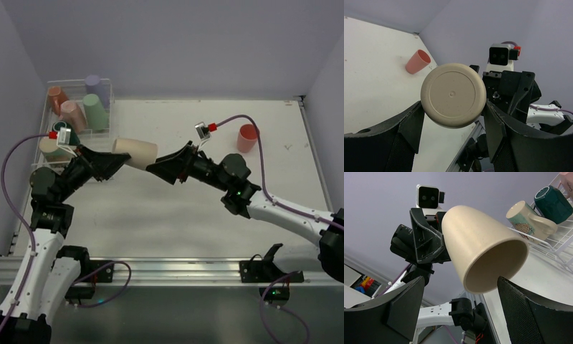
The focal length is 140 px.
Give the lateral move that would center the gripper on the cream mug located at column 526, row 217.
Answer:
20.5 cm to the right
Teleop check — nudging the hand 58 cm forward, would it still be short of the cream mug located at column 526, row 217? Write 1 for yes and 0 for no.
Answer:
0
